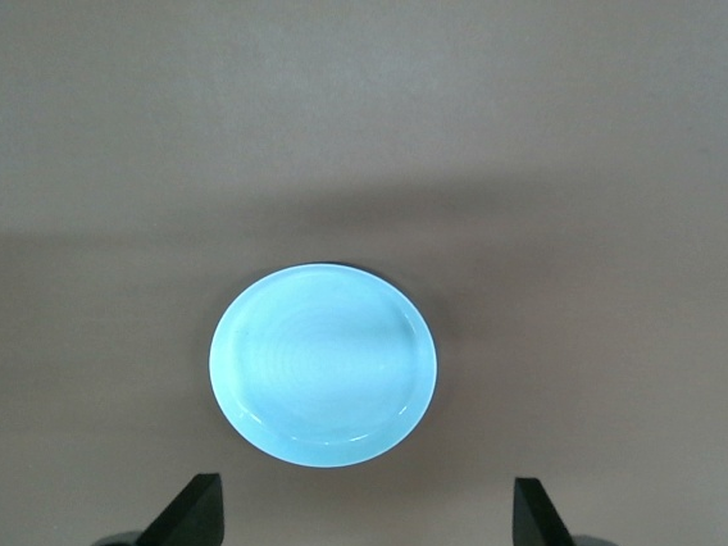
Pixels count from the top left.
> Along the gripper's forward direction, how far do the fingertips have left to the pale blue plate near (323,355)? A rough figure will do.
257 millimetres
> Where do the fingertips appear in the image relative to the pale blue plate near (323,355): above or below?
below
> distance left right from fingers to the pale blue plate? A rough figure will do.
left: 56 millimetres
